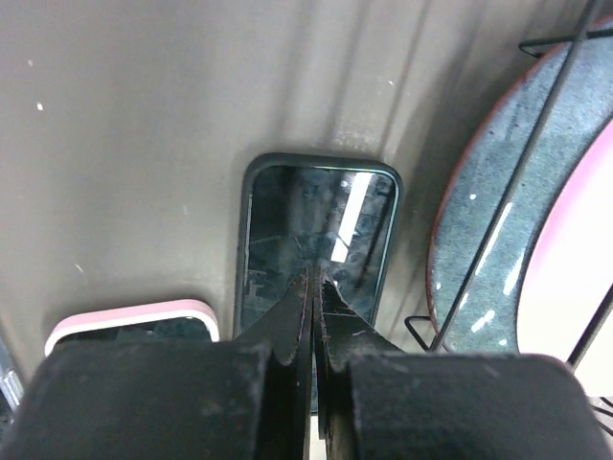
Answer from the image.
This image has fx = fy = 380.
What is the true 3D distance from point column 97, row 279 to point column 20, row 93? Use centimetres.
8.0 centimeters.

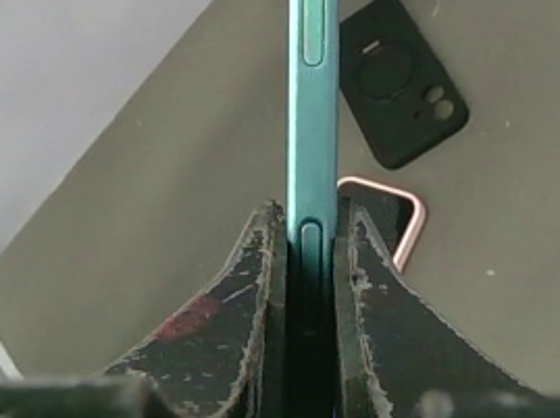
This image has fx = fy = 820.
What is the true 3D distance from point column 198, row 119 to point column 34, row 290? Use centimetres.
20.5 centimeters.

